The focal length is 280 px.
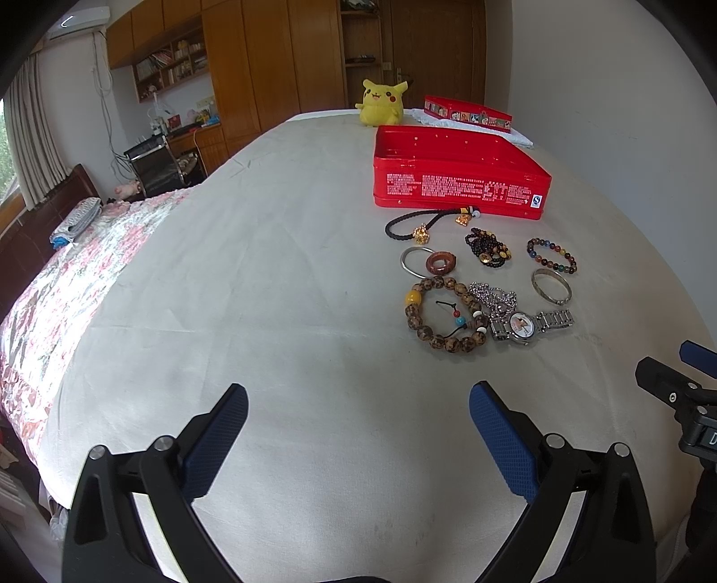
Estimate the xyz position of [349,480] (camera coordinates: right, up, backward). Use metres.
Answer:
(-0.006, -0.102, -0.138)

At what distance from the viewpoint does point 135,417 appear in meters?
0.16

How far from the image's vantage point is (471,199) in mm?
317

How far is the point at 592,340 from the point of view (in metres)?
0.18

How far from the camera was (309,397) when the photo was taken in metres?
0.18

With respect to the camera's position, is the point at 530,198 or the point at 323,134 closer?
the point at 530,198

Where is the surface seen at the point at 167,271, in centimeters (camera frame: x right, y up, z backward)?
(-24.3, 4.3, -28.6)

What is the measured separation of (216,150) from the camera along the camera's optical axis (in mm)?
1973

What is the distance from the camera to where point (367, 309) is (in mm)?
226

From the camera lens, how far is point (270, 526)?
11.7 centimetres

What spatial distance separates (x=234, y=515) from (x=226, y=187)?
51.4 cm

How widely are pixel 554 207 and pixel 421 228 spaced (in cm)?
27.4

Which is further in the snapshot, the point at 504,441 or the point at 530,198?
the point at 530,198

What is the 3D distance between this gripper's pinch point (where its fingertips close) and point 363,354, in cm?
6.6

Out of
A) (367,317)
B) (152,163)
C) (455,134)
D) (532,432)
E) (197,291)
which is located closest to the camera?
(532,432)

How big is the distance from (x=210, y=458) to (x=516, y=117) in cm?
246.8

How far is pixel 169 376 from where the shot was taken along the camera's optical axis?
7.38 inches

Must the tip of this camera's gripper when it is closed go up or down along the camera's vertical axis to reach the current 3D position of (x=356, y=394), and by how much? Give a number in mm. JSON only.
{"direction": "down", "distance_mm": 24}

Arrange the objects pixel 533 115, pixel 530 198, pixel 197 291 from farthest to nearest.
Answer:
pixel 533 115, pixel 530 198, pixel 197 291

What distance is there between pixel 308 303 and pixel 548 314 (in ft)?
0.71

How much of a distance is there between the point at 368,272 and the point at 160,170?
2495 millimetres

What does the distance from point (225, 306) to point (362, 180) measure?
0.29 m

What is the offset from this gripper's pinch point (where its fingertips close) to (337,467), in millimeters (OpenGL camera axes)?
(-13, -62, -13)

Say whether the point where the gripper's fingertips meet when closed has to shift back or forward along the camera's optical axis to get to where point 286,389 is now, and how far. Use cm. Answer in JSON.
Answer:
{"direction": "forward", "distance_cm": 5.0}

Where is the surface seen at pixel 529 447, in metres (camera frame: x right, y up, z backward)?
(0.049, -0.041, -0.061)

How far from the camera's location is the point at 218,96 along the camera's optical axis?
158.6cm

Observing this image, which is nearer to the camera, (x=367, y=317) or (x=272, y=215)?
(x=367, y=317)
